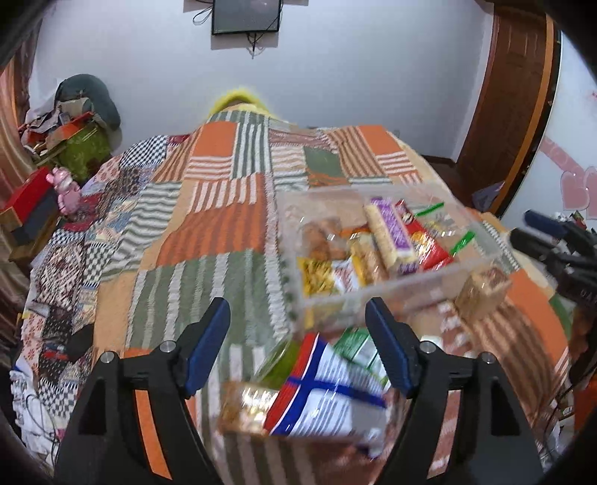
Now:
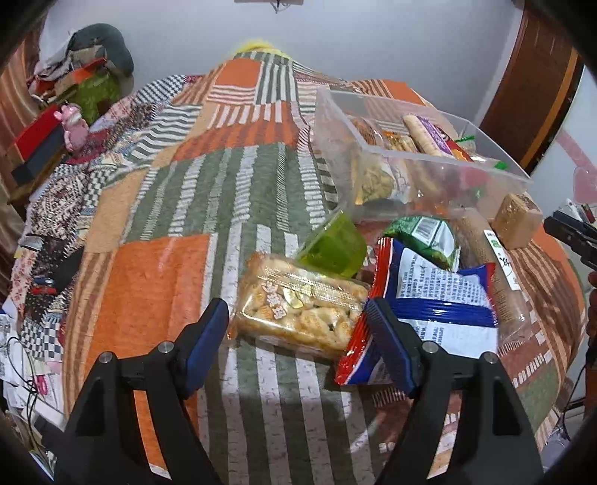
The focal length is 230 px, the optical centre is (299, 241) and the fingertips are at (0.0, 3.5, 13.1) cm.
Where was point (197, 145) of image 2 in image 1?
[176, 247]
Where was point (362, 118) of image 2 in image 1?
[319, 225]
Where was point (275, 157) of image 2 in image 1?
[242, 271]
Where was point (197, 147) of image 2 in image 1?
[177, 249]
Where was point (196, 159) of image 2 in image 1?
[177, 266]
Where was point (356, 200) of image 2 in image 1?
[307, 325]
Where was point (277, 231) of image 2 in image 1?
[246, 348]
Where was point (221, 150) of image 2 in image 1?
[196, 259]
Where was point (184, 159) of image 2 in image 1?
[167, 264]
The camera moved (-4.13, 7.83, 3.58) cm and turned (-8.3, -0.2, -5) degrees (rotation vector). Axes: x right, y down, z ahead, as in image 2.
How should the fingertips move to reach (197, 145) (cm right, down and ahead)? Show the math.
Match in image 1: (176, 247)
Lens distortion: too large to triangulate
Depth ~ 26.6 cm
Right of the camera ~ -13.6 cm
Down from the camera ~ -12.8 cm
From the fingertips = (right, down, depth) - fingertips = (-13.6, -12.8, 26.6) - (0.0, 3.5, 13.1) = (-13.6, -16.3, 13.5) cm
Between the fingers? no
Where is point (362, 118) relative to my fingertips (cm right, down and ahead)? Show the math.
Match in image 1: (319, 225)
Lens distortion: too large to triangulate
Depth ~ 21.2 cm
Right of the camera ~ 6.7 cm
Down from the camera ~ -13.0 cm
From the fingertips = (right, down, depth) - fingertips = (6.7, -13.0, 21.2) - (0.0, 3.5, 13.1) = (6.7, -16.5, 8.1) cm
Between the fingers? no
